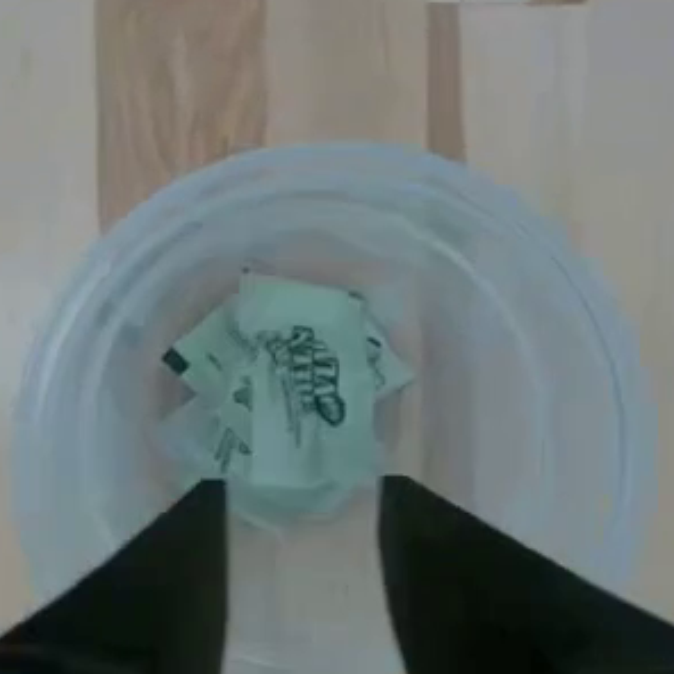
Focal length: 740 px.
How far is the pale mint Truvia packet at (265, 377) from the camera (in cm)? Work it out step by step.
Actual size: about 5.7 cm
Edges: (205, 316), (369, 481)
Size in pixels = sqrt((369 - 205)^2 + (481 - 316)^2) = 233 px
Depth = focal length * actual size / size in pixels = 740 * 5.7 / 233 = 18.1 cm
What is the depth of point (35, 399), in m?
0.200
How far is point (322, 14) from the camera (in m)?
0.195
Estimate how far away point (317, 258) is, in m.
0.196
